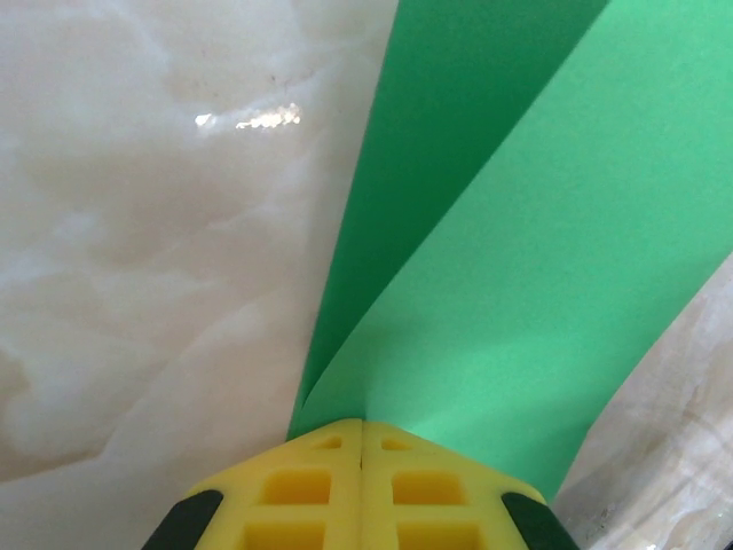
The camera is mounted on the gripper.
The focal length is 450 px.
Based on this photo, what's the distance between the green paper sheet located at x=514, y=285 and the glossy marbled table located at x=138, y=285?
The distance is about 7.4cm.
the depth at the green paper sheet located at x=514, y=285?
9.8cm or so.
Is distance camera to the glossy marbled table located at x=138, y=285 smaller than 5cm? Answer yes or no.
no
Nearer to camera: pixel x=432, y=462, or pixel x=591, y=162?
Pixel x=432, y=462 is the nearer one.
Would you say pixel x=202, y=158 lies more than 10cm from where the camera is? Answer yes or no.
no
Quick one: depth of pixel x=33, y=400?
I'd estimate 6.0cm.
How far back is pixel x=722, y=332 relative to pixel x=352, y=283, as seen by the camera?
I'd say 9.6cm.
